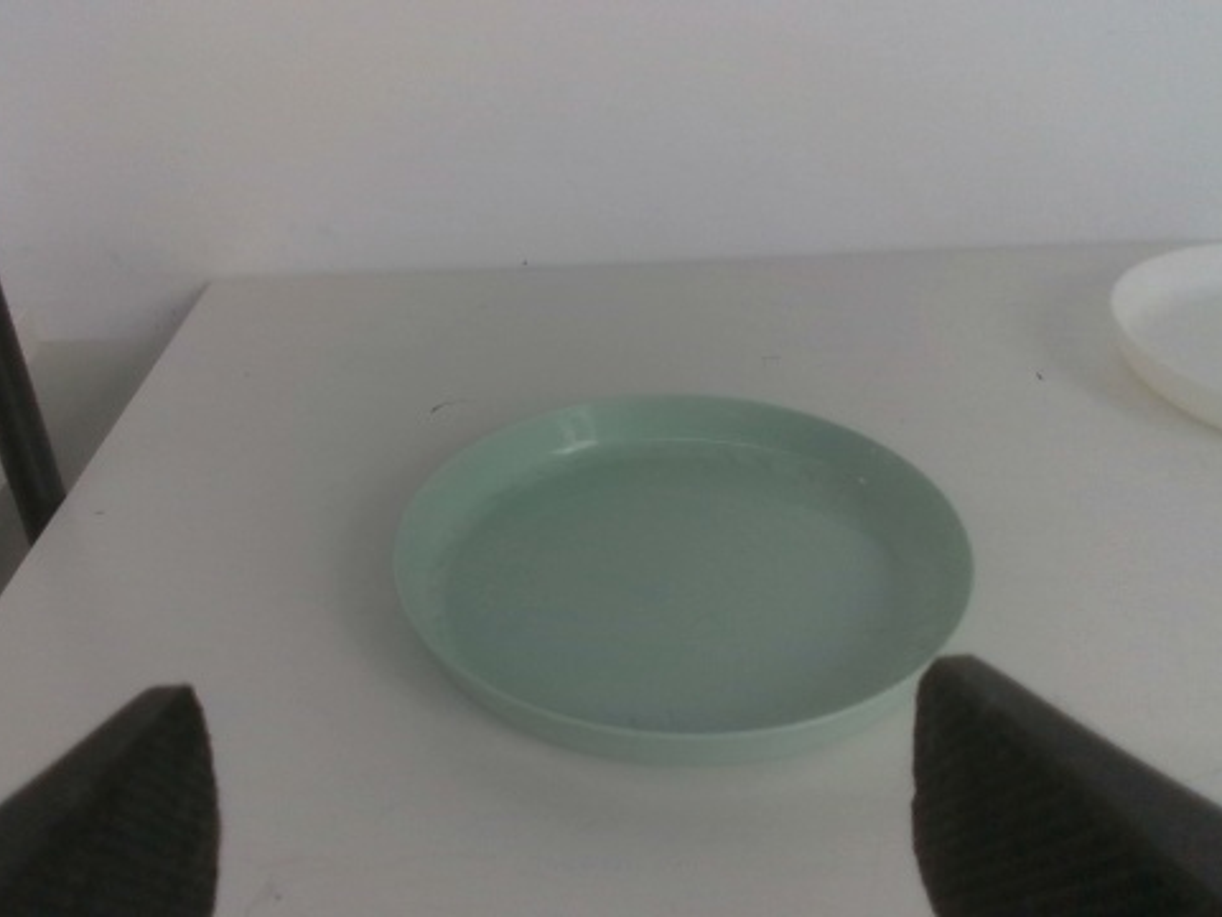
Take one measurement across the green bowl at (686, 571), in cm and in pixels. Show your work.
Actual size ≈ 18.8 cm
Edge pixels: (395, 579), (971, 579)
Size in the image = 971 - 395 = 576 px
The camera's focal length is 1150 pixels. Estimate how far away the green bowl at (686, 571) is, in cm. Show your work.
Distance from the camera = focal length × actual size / size in the image = 1150 × 18.8 / 576 = 37.5 cm
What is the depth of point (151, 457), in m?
0.496
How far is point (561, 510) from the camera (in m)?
0.437
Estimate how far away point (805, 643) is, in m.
0.363
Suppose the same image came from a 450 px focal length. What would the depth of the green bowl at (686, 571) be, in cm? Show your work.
Distance from the camera = focal length × actual size / size in the image = 450 × 18.8 / 576 = 14.7 cm
